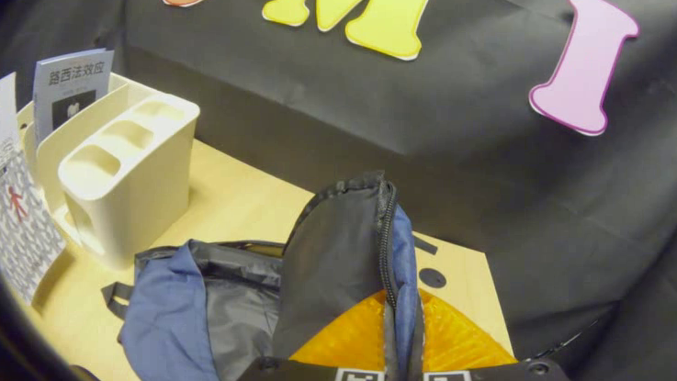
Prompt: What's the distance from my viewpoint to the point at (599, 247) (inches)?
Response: 17.7 in

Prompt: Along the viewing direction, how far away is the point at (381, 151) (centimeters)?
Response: 55.7 cm

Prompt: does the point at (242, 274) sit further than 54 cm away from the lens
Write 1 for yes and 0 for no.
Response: 0

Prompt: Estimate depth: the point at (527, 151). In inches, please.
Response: 18.0 in

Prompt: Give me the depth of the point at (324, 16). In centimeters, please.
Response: 50.6 cm

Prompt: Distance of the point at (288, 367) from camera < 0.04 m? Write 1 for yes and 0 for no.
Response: 0

